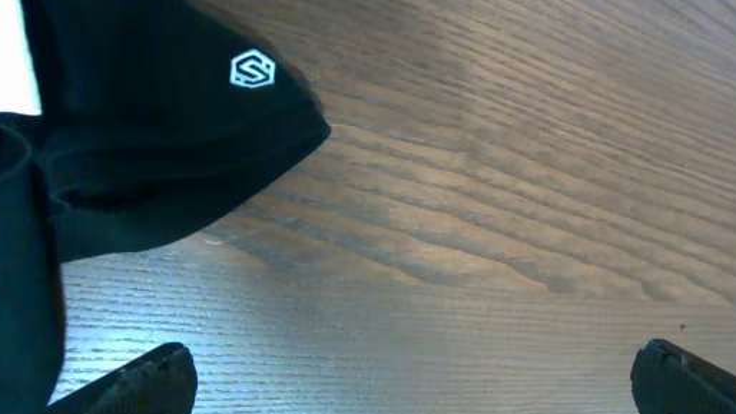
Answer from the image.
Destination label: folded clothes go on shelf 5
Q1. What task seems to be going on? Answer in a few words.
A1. Probably handling or folding a garment

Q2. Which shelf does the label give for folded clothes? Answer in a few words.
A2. Shelf 5

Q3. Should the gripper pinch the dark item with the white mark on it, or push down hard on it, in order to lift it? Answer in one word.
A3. Pinch

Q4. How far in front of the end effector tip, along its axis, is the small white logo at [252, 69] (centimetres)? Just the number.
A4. 12.3

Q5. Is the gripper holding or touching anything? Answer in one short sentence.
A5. No, the gripper's fingers look open and empty.

